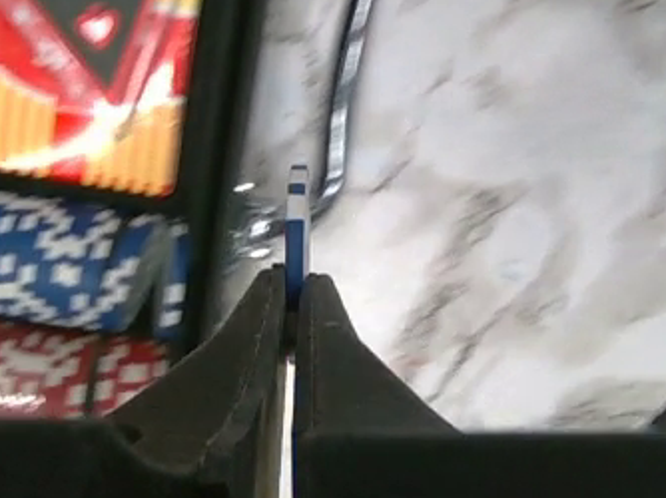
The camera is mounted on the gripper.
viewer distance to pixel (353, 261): 292 millimeters.
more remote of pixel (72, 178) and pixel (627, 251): Pixel (627, 251).
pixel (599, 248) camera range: 298 millimeters.
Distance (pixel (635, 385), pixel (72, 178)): 227 millimeters.
